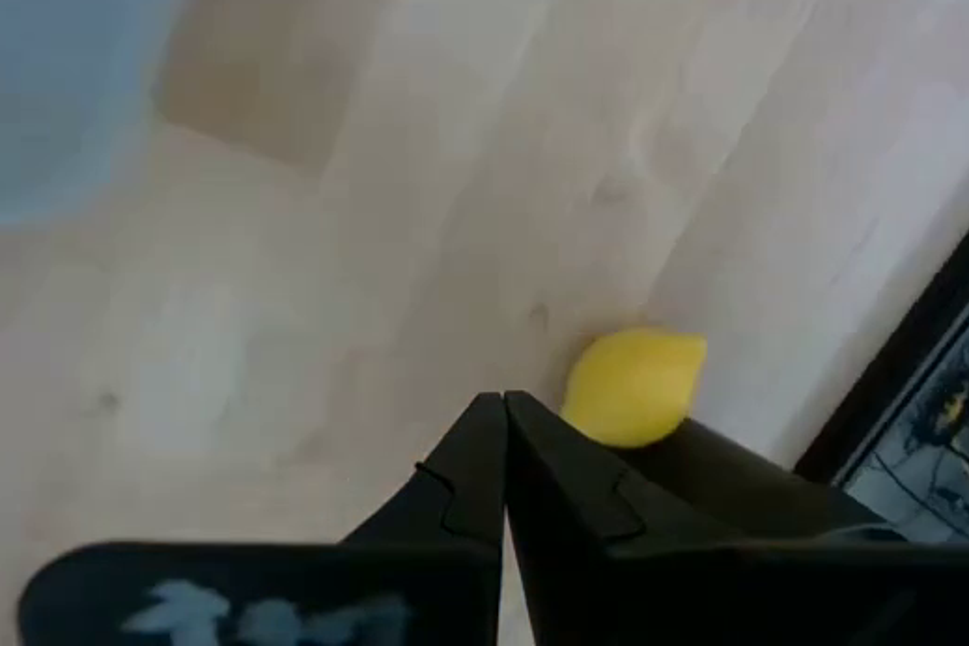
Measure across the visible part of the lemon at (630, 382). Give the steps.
Physical span ≈ 4.5 cm
Endpoints: (572, 366), (690, 400)
Span in pixels = sqrt((690 - 572)^2 + (400 - 366)^2) = 123 px
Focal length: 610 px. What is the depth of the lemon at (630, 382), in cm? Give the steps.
Depth = focal length * physical span / span in pixels = 610 * 4.5 / 123 = 22.3 cm
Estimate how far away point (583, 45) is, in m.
0.19
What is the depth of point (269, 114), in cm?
17.1
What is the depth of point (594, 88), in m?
0.20
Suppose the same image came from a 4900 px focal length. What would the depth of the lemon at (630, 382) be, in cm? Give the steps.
Depth = focal length * physical span / span in pixels = 4900 * 4.5 / 123 = 179.3 cm
